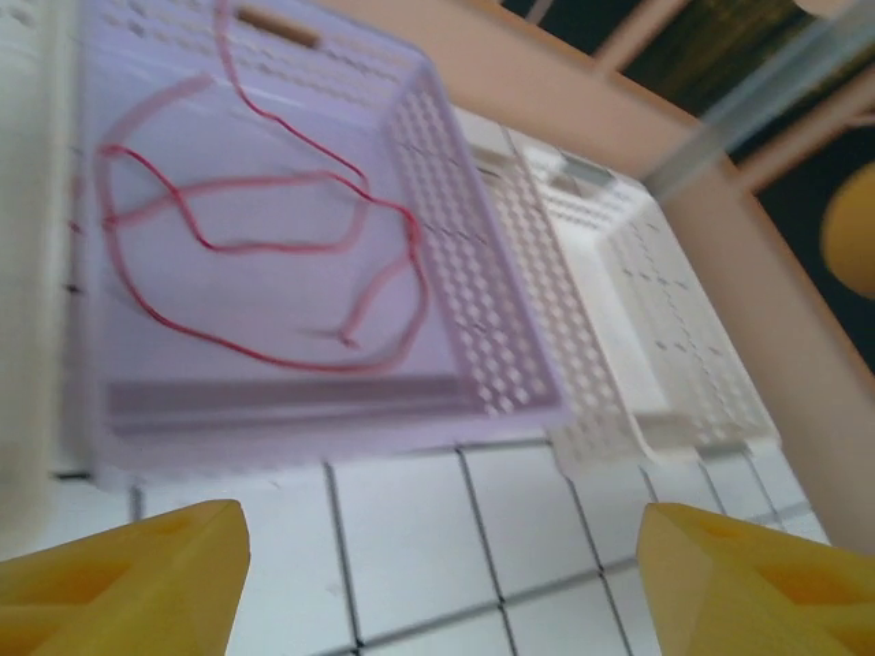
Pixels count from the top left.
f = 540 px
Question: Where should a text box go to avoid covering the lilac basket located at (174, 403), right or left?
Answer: right

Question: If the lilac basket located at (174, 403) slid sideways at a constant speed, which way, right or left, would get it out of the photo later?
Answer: right

